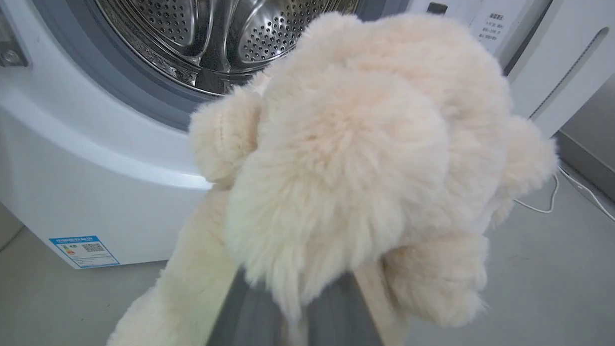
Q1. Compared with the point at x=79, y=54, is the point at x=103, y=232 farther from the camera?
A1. yes

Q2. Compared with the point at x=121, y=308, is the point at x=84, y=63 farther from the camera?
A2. no

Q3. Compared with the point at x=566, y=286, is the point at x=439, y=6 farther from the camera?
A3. no

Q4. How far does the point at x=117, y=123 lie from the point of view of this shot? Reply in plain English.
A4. That's 26.7 cm.

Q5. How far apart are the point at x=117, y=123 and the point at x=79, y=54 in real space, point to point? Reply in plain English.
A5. 8.0 cm or so.

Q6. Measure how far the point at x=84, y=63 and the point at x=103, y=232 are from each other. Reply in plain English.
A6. ~26.9 cm

